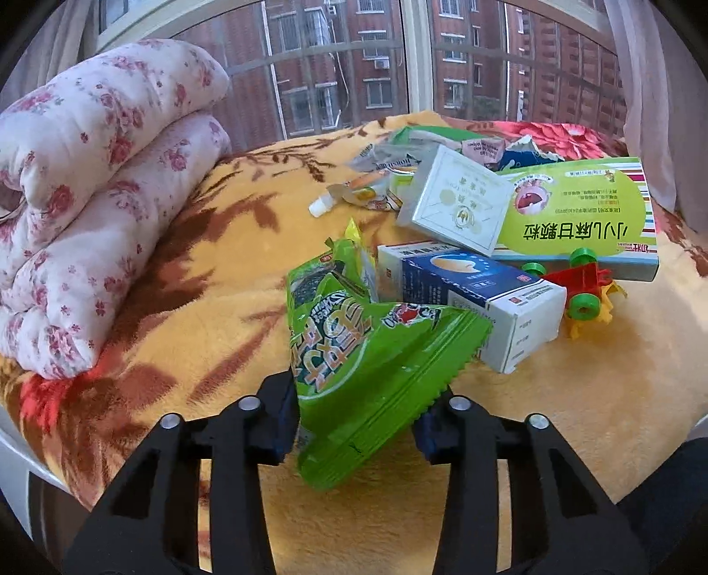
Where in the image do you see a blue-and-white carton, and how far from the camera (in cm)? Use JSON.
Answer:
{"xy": [478, 297], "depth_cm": 10.7}

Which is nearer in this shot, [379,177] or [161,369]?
[161,369]

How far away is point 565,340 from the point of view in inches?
5.11

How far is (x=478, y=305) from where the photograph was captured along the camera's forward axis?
0.349 feet

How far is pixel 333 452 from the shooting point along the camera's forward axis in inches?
2.98

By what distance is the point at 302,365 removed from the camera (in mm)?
93

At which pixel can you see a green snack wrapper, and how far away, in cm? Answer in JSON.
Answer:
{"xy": [372, 350], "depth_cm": 8.3}

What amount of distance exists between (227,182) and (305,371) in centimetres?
36.9

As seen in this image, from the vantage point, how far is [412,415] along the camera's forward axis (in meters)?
0.074

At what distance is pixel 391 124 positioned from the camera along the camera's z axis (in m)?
0.497

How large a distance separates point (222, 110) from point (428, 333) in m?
0.801

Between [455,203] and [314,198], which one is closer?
[455,203]

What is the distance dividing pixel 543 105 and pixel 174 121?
2.759 metres

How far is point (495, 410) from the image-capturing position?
0.358 feet

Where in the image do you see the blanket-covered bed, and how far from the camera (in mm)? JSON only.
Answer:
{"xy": [230, 283], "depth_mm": 219}

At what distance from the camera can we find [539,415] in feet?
0.211

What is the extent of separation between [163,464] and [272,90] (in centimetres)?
77.8

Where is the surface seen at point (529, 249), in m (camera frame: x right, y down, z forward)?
(0.116, -0.026, 0.155)

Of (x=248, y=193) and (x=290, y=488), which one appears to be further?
(x=248, y=193)

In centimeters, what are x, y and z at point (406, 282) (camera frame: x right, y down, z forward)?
(2.9, -0.3, 15.5)
